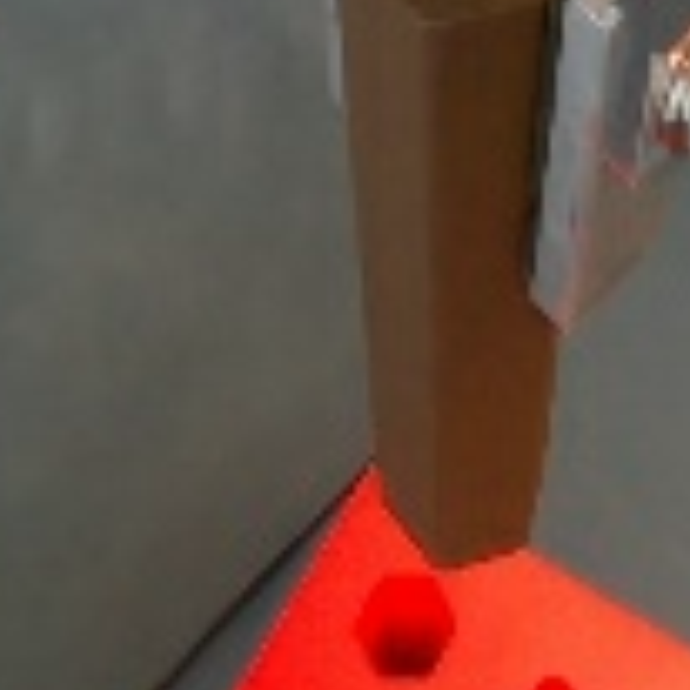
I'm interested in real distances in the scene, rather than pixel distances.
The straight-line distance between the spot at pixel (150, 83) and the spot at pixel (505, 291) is 31.8 centimeters.
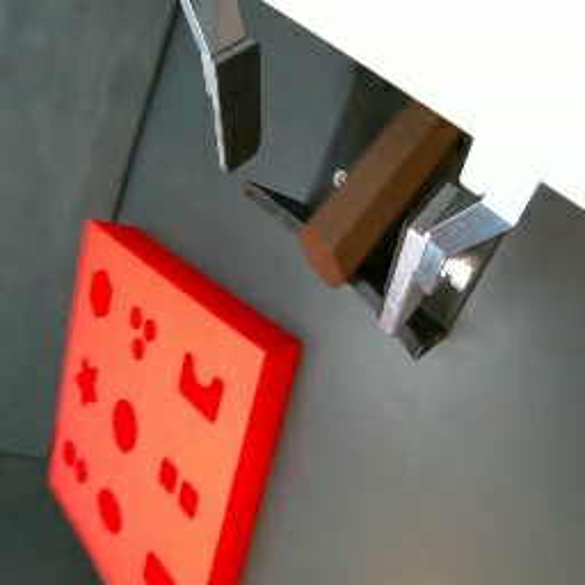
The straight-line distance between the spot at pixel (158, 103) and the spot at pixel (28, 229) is 17.8 centimeters.
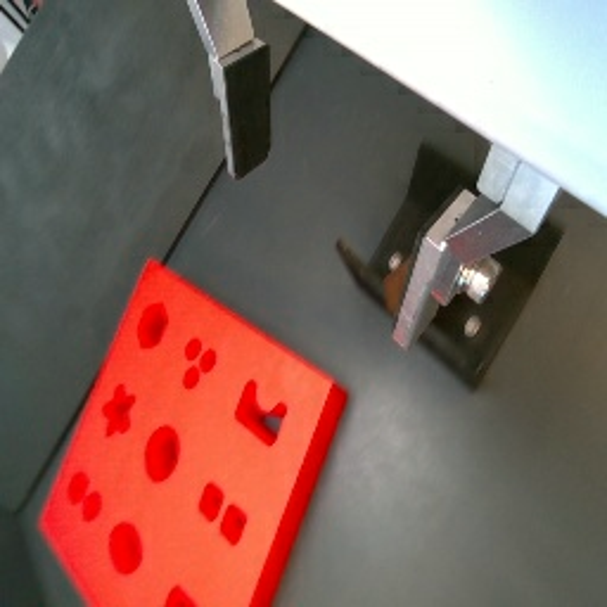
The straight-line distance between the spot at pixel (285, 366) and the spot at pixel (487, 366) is 15.8 centimeters.
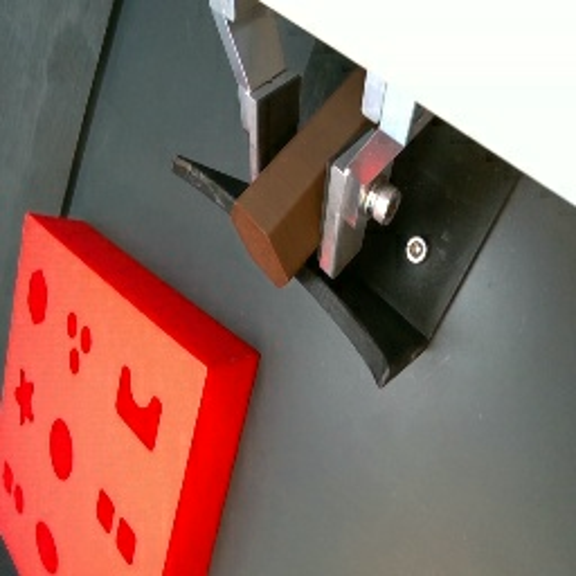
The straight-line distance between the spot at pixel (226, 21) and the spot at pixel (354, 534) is 19.7 centimeters.
